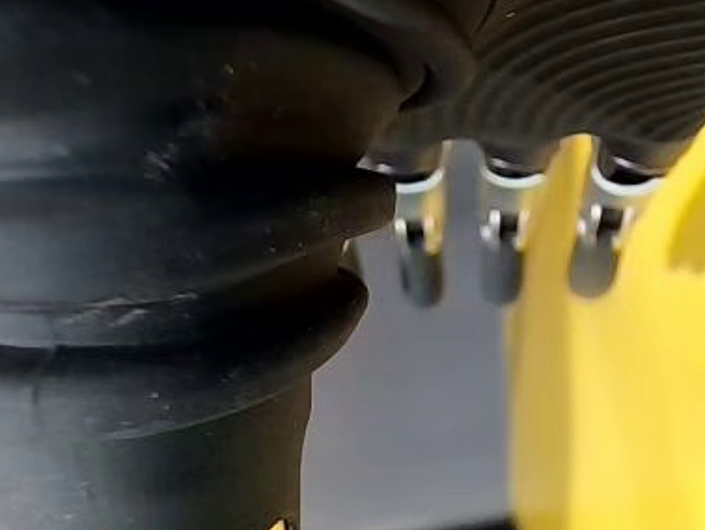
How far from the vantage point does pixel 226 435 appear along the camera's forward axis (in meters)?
0.063

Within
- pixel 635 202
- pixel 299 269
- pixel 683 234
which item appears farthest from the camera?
pixel 683 234

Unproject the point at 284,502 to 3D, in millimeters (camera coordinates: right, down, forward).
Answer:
(-9, 32, 74)

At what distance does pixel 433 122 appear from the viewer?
9.3cm

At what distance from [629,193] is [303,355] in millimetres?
88

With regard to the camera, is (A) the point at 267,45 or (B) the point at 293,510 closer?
(A) the point at 267,45

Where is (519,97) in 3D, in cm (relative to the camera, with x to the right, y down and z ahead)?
(2.5, -2.5, 8.7)

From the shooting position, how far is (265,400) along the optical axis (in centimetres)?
6.4

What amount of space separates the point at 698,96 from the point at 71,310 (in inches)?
3.57

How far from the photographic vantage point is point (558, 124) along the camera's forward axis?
9.4 centimetres

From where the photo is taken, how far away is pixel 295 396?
2.77 inches

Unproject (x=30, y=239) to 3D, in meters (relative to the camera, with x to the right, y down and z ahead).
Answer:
(-0.025, -0.002, 0.050)

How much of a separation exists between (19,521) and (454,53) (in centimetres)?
7.1

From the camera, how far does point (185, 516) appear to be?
64 millimetres

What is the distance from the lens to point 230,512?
0.067 m

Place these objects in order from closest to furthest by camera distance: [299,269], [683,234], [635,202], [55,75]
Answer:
[55,75] → [299,269] → [635,202] → [683,234]

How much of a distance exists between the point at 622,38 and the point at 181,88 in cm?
5.7

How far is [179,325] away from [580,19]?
5.9cm

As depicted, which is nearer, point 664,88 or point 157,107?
point 157,107

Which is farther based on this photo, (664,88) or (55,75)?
(664,88)

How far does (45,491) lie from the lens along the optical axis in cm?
6.2

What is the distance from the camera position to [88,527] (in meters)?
0.063
